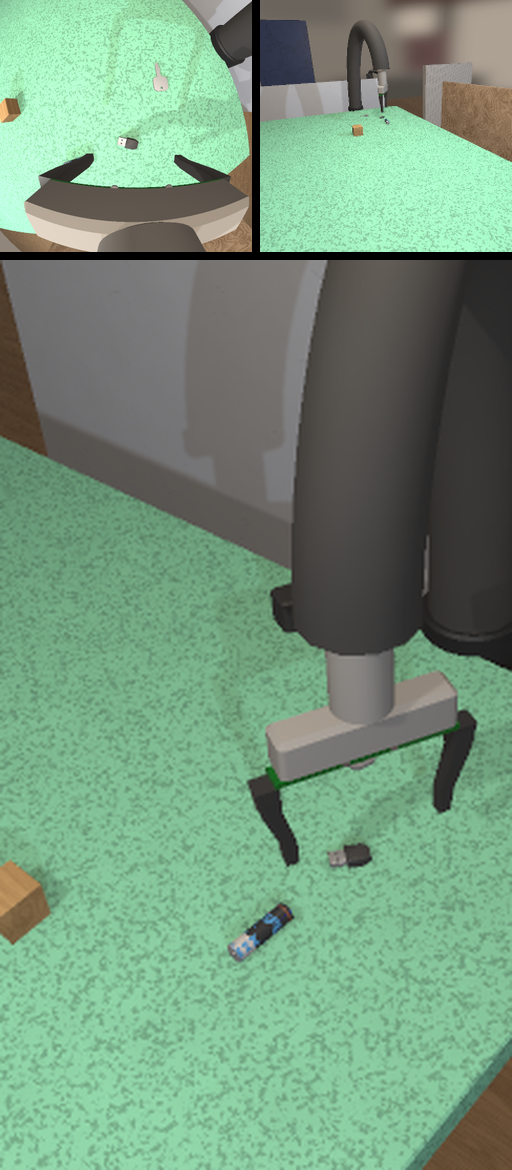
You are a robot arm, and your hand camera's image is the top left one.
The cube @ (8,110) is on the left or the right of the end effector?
Easy: left.
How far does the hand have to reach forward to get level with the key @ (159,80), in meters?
That'd be 0.033 m.
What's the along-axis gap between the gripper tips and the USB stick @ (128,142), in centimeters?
Roughly 3.0 cm.
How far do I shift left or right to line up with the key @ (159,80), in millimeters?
Around 40 mm right.
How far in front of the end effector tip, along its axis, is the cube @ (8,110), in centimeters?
Roughly 0.8 cm.
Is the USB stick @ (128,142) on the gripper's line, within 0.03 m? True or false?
True.
